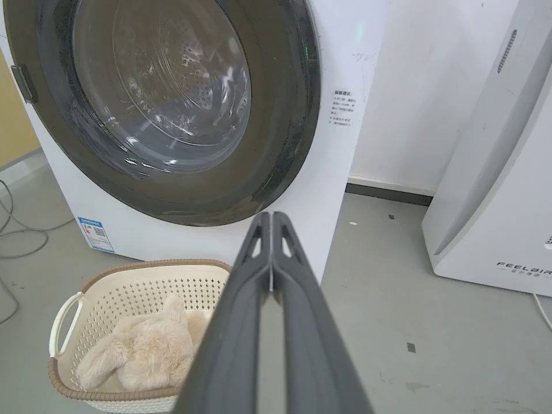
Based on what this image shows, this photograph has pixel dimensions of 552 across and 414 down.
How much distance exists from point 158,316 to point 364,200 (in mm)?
800

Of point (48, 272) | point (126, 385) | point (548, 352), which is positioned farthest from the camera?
point (48, 272)

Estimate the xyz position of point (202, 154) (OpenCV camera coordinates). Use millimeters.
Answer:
(-131, -95, 505)

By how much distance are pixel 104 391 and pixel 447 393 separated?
607mm

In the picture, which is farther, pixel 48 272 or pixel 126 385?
pixel 48 272

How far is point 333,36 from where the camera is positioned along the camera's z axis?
336mm

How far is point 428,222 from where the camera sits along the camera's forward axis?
2.822ft

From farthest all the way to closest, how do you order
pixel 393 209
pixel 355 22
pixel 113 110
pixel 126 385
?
1. pixel 393 209
2. pixel 113 110
3. pixel 126 385
4. pixel 355 22

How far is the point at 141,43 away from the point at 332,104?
31.1 centimetres

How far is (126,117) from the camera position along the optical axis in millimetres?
513

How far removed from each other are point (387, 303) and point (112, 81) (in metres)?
0.754

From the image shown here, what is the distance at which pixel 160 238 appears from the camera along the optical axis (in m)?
0.634

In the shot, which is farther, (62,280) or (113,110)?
(62,280)

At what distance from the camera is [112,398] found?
0.379 metres

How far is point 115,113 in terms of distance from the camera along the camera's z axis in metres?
0.503

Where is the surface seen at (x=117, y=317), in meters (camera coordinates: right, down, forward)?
(-0.325, 0.226, 0.569)

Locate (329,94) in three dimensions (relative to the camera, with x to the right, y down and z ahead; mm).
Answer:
(70, -149, 376)

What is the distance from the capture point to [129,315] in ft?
1.898

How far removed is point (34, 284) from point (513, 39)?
1.190 m

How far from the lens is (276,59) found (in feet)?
1.102

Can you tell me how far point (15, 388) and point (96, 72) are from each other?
0.602 metres

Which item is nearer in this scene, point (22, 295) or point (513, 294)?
point (22, 295)

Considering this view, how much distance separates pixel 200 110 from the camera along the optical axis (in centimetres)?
47.8
